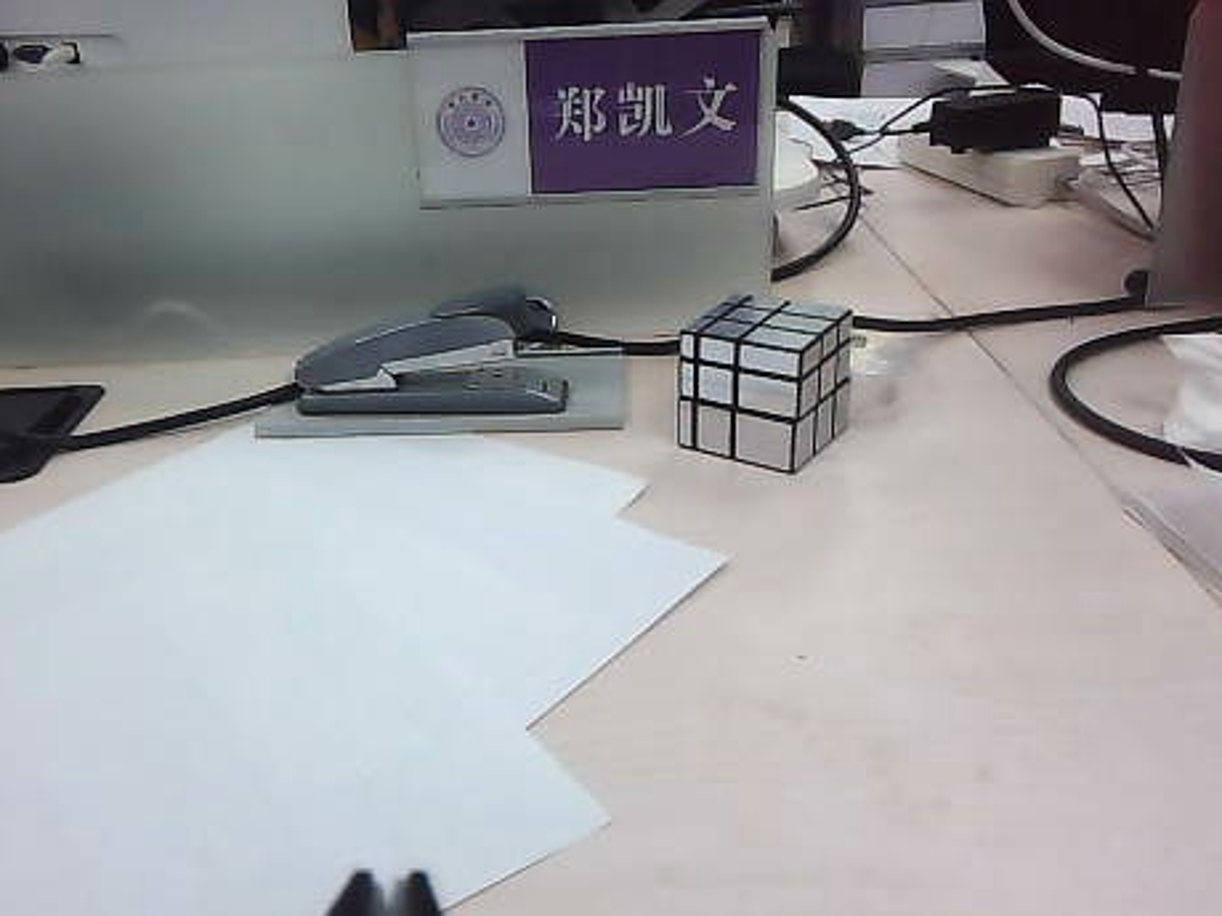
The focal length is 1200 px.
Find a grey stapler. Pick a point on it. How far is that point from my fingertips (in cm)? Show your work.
Where the fingertips would meet: at (386, 888), depth ≈ 9.6 cm
Grey stapler: at (439, 362), depth ≈ 58.6 cm
Ahead = object depth - fingertip depth = 58.6 - 9.6 = 49.0 cm
Right of the fingertips ≈ -2.0 cm
Down from the fingertips ≈ -6.4 cm
Total distance = √(ahead² + right² + down²) = √(49.0² + (-2.0)² + (-6.4)²) = 49.5 cm
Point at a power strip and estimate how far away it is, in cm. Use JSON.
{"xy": [1034, 176], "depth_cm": 85.2}
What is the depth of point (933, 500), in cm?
48.8
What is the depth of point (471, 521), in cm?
49.7
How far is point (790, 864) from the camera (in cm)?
31.9
